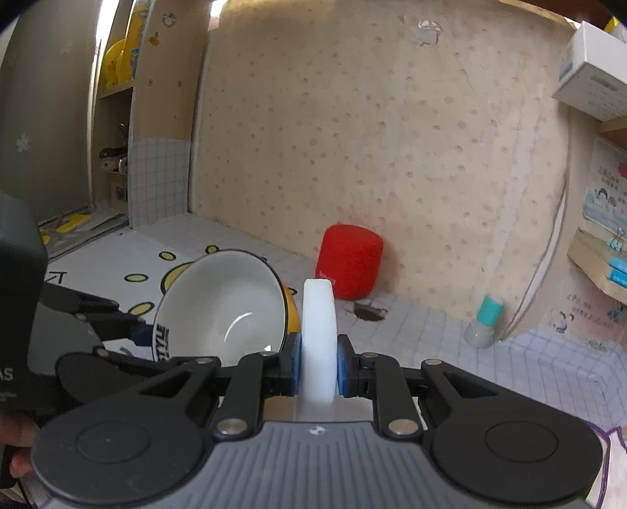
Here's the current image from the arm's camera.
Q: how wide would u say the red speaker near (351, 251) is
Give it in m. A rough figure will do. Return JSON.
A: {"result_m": 0.08}
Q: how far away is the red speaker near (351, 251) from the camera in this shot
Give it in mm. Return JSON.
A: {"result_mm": 341}
